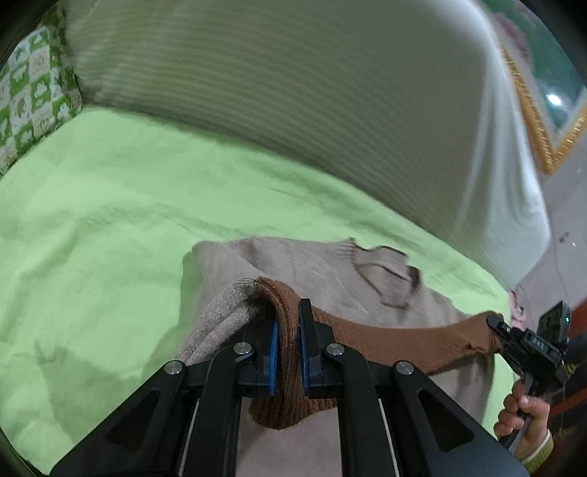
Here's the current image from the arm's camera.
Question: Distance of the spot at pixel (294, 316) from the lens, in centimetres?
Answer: 9.5 cm or so.

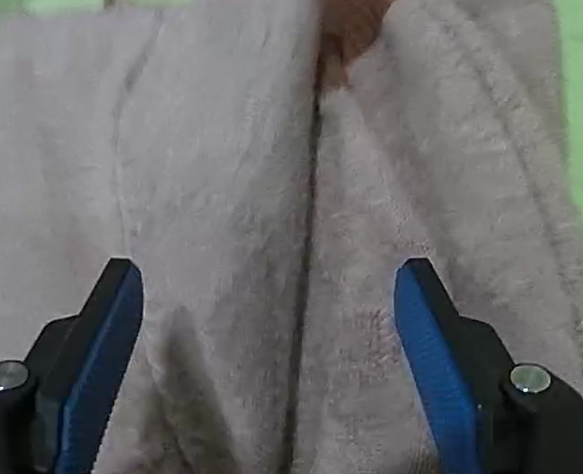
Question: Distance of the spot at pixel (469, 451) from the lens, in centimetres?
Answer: 7.5 cm or so.

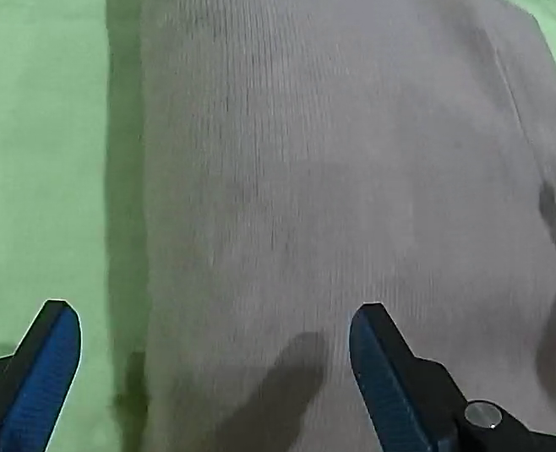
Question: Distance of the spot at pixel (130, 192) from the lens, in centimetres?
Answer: 17.8 cm or so.

